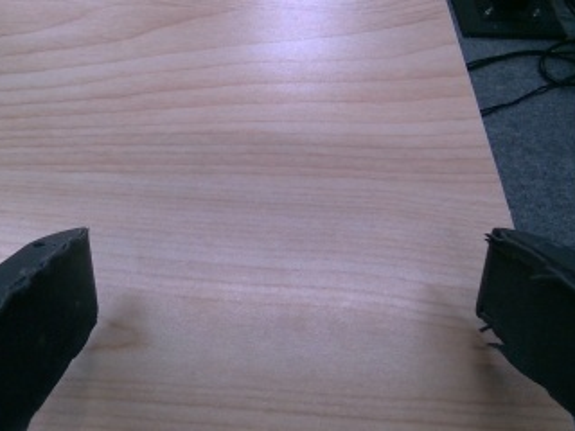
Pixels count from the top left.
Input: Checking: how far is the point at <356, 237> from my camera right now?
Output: 11.3 cm from the camera.
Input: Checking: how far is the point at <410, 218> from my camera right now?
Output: 11.7 cm from the camera.
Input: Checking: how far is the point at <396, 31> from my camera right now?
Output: 16.0 cm from the camera.
